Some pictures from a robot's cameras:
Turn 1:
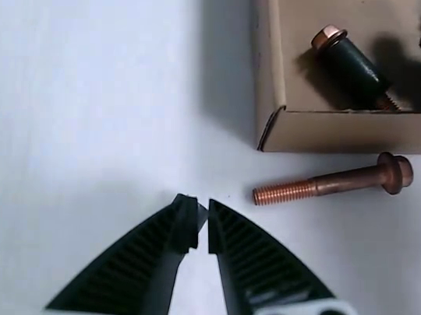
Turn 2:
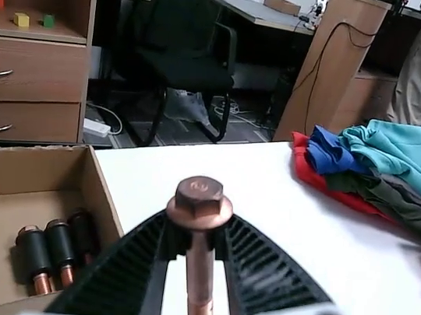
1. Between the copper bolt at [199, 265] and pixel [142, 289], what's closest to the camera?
Between the copper bolt at [199, 265] and pixel [142, 289], the lens is nearest to pixel [142, 289].
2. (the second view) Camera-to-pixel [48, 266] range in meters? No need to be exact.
The range from the camera to pixel [48, 266] is 0.26 m.
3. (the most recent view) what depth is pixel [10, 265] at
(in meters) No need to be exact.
In camera coordinates, pixel [10, 265] has a depth of 0.27 m.
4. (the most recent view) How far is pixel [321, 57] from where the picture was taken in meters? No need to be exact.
From the lens, pixel [321, 57] is about 1.96 m away.
